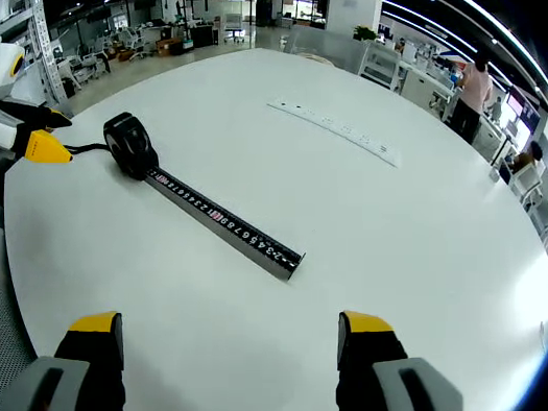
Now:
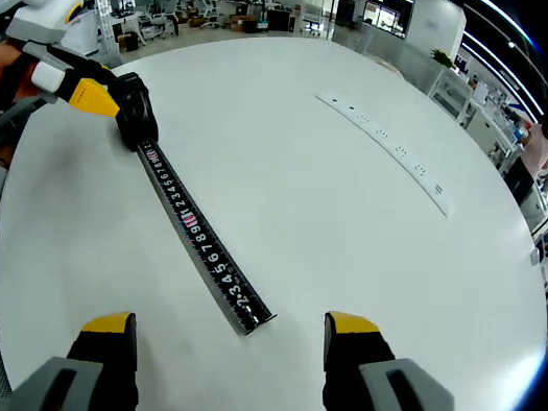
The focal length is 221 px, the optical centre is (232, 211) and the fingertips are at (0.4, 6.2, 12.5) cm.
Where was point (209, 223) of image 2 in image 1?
[232, 213]
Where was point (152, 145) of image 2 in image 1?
[157, 171]
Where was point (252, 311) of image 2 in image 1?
[286, 260]
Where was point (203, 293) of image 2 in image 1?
[246, 263]
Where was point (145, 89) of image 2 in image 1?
[141, 125]
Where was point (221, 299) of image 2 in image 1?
[263, 259]
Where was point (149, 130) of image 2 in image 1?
[152, 159]
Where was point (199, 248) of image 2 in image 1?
[233, 232]
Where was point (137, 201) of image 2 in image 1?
[162, 222]
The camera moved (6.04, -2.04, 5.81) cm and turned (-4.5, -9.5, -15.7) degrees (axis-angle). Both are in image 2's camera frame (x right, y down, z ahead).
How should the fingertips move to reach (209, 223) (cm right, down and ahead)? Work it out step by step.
Match in image 1: (232, 213)
Lens distortion: small
With the camera's turn undone = (232, 213) rotated by (4.5, 9.5, 15.7) degrees = (270, 201)
Parallax in x = 270 - 209 = 61 px
Pixels from centre = 270 - 232 = 38 px
Depth = (focal length · move right - pixels from centre · move ahead) / parallax = (221 · 6.04 - 38 · 5.81) / 61 = (1334.84 - 220.78) / 61 = 1114.06 / 61 = 18.3 cm
Right of the camera = (x - centre x) · depth / focal length = (209 - 232) · 18.3 / 221 = -1.9 cm
Down from the camera = (y - centre y) · depth / focal length = (223 - 211) · 18.3 / 221 = 1.0 cm
From the fingertips = (right, down, depth) - fingertips = (-1.9, 1.0, 18.3) - (0.4, 6.2, 12.5) = (-2.3, -5.2, 5.8) cm
Between the fingers? no
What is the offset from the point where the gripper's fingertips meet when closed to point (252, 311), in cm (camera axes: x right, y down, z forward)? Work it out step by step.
Match in image 1: (286, 260)
Lens distortion: small
With the camera's turn undone = (286, 260) rotated by (4.5, 9.5, 15.7) degrees = (311, 262)
Parallax in x = 311 - 252 = 59 px
Pixels from centre = 311 - 232 = 79 px
Depth = (focal length · move right - pixels from centre · move ahead) / parallax = (221 · 6.04 - 79 · 5.81) / 59 = (1334.84 - 458.99) / 59 = 875.85 / 59 = 14.8 cm
Right of the camera ≈ 1.4 cm
Down from the camera ≈ 7.2 cm
From the fingertips = (right, down, depth) - fingertips = (1.4, 7.2, 14.8) - (0.4, 6.2, 12.5) = (1.0, 1.0, 2.3) cm
Between the fingers? no
